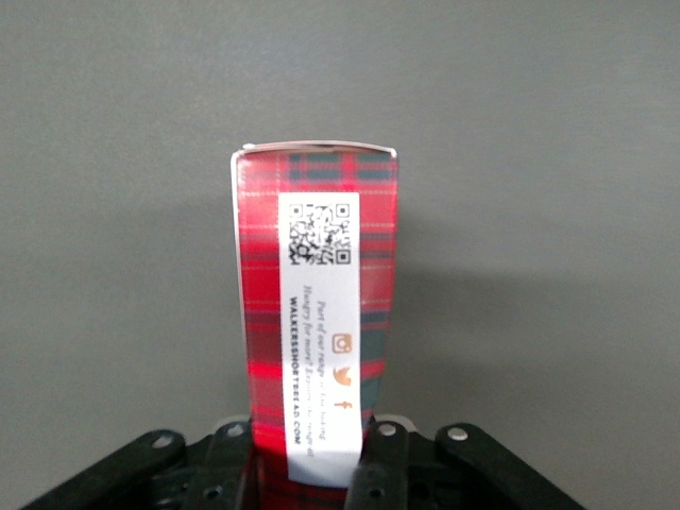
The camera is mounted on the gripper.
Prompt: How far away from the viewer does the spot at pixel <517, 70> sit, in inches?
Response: The depth is 8.6 in.

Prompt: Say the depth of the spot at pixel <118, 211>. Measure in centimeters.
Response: Somewhere near 22.7 cm.

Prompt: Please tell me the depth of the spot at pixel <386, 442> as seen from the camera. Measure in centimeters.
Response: Estimated at 10.9 cm.

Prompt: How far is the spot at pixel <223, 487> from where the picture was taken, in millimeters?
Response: Approximately 86 mm.

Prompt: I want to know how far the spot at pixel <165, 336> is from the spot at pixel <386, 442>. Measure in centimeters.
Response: It comes to 17.4 cm.

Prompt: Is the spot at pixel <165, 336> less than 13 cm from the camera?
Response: no

